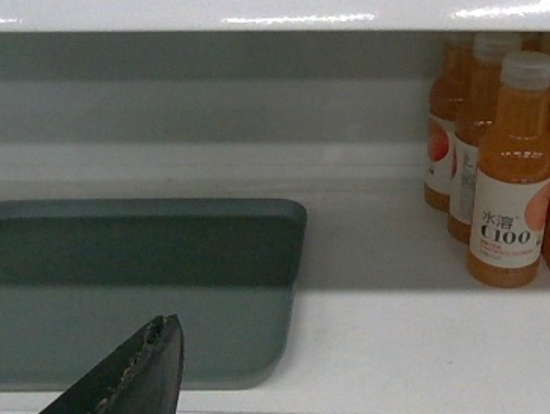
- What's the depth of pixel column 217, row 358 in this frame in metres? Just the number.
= 0.466
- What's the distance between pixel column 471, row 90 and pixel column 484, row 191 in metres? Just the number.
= 0.104
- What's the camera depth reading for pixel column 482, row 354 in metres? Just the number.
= 0.448
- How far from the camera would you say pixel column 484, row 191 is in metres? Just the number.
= 0.478
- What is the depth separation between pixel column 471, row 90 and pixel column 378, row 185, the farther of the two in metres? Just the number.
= 0.145
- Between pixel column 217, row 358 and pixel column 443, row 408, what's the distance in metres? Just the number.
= 0.168
